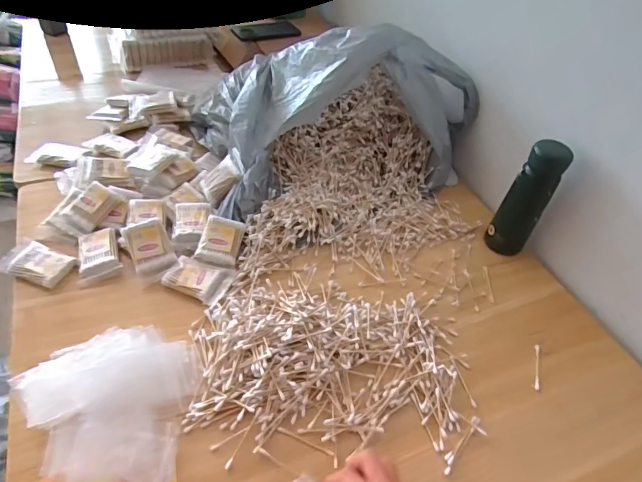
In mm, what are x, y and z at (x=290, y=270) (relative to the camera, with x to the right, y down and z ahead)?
(-45, 43, 641)

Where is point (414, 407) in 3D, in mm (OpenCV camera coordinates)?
(110, 195, 517)

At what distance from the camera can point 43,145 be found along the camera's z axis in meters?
0.768

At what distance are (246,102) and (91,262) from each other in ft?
1.127

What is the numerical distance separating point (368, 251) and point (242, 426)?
0.307 m

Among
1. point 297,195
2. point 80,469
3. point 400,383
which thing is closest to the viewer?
point 80,469

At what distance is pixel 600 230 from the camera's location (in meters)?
0.569

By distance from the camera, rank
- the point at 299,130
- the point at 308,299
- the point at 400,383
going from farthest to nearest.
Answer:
1. the point at 299,130
2. the point at 308,299
3. the point at 400,383

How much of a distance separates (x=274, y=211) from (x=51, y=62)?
2.892ft

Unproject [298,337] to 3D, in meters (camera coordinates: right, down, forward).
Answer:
(-0.027, 0.117, 0.533)

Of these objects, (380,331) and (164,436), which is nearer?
(164,436)

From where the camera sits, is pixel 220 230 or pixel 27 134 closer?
pixel 220 230

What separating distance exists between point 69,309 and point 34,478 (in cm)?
20.4

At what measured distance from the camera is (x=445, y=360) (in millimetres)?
558

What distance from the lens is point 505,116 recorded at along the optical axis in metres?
0.713

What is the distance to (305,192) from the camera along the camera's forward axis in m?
0.711

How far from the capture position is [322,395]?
511mm

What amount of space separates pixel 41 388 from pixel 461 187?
0.685 m

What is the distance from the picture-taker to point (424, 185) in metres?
0.766

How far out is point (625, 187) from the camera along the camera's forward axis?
0.527 meters

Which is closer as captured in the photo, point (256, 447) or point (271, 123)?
point (256, 447)

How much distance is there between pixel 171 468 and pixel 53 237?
1.262 feet

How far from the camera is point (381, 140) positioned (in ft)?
2.646
